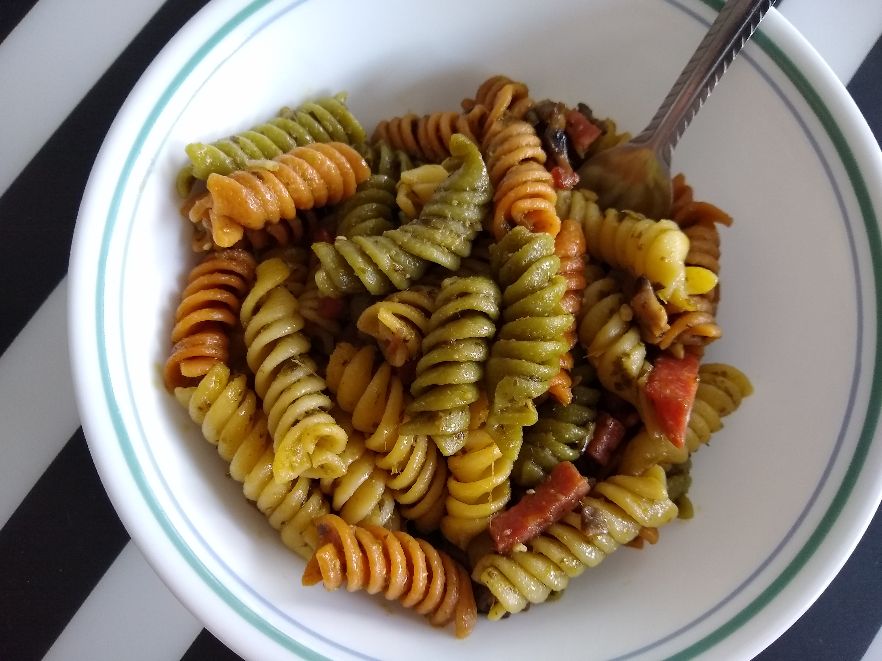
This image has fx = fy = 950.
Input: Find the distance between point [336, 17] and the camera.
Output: 20.4 cm.
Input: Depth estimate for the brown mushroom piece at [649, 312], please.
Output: 19.3 cm.
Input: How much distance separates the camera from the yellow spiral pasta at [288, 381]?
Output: 18.5 cm.
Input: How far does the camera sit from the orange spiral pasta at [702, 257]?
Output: 20.1 cm.
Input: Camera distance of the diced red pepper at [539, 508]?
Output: 18.9 cm.
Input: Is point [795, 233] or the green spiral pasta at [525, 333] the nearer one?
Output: The green spiral pasta at [525, 333].
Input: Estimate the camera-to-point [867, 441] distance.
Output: 18.4 cm.
